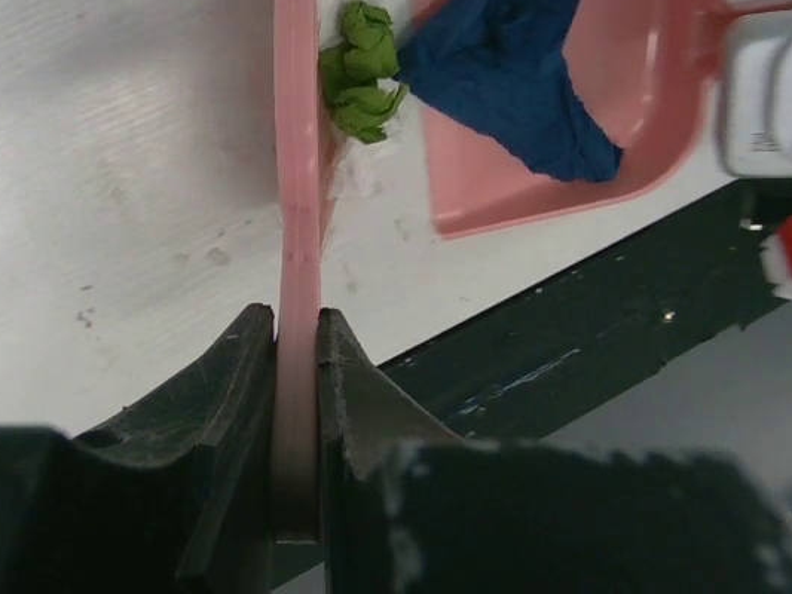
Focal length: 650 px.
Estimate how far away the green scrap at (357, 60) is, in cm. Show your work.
Actual span ≈ 5.5 cm
Edges: (345, 5), (375, 141)
Span in pixels = √((375 − 345)² + (141 − 5)²) = 139 px
Distance from the camera = focal length × actual span / span in pixels = 650 × 5.5 / 139 = 25.7 cm
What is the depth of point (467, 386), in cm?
38.8
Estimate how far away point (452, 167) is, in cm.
30.6
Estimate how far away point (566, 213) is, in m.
0.327
